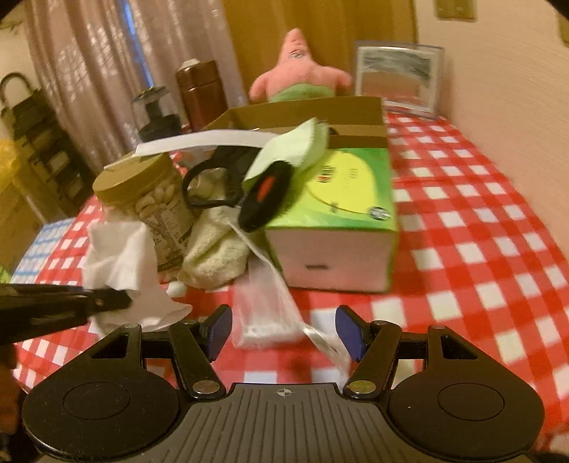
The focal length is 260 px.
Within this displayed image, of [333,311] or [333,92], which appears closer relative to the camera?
[333,311]

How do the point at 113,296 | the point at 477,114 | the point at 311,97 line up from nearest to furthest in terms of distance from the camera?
the point at 113,296, the point at 477,114, the point at 311,97

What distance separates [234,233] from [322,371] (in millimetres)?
158

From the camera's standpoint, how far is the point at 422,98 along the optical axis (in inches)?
17.84

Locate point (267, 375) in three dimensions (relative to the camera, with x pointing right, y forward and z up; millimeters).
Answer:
(-13, 194, -102)

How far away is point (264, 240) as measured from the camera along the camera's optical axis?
0.24m

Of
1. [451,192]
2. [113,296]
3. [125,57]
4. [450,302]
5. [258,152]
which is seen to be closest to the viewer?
[113,296]

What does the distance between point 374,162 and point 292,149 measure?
78 mm

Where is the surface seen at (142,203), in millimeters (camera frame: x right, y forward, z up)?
(-137, 229, 41)

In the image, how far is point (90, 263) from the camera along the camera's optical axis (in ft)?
0.60

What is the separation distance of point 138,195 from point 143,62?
1.70 metres

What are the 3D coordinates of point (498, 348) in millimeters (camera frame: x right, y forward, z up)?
(181, 158, -86)

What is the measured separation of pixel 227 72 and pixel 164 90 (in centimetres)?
97.8

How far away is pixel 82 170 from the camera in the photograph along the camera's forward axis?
1818 millimetres

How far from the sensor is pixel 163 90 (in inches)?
22.27

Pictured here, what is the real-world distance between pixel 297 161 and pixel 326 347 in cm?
14.9

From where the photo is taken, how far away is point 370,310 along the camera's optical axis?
0.712ft

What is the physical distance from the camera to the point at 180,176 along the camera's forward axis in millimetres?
258

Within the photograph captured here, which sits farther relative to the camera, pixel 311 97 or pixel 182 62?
pixel 182 62

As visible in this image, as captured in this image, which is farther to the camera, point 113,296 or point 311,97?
point 311,97

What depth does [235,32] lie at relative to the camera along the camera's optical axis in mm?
535

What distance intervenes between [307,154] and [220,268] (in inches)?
5.40

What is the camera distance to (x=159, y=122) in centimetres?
60.9
